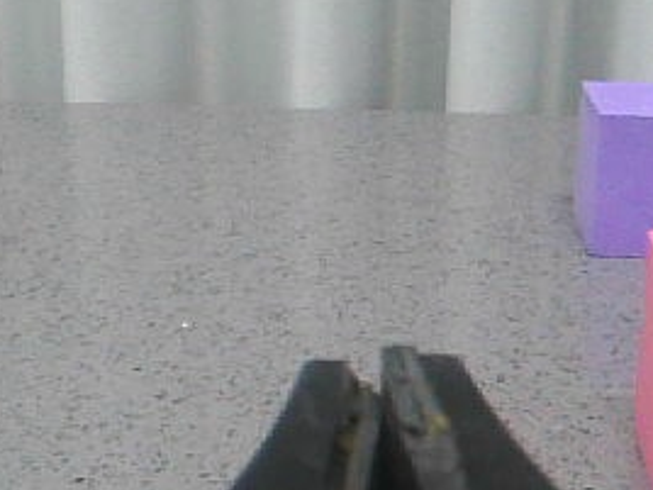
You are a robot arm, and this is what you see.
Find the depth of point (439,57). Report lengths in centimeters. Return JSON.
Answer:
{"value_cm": 72.3}
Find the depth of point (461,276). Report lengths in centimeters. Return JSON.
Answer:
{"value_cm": 46.0}
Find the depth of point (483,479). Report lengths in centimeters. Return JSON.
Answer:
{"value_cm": 9.2}
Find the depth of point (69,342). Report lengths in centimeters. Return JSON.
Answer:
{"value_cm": 40.4}
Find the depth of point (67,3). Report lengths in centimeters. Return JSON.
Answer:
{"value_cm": 70.3}
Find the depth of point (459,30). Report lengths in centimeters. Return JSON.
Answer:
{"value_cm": 70.0}
